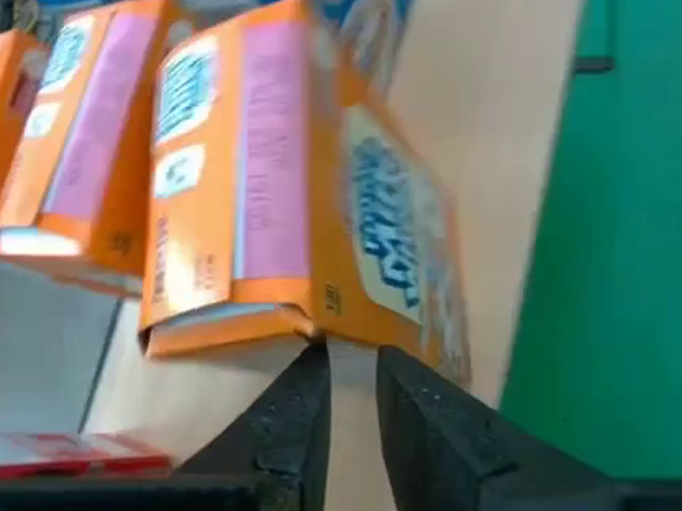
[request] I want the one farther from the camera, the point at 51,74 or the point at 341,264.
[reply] The point at 51,74.
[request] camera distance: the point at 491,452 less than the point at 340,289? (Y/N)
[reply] Y
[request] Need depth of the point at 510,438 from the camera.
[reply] The point at 510,438 sits about 68 mm away.
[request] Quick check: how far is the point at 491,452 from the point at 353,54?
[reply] The distance is about 181 mm.
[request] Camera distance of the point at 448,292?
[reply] It's roughly 177 mm from the lens.
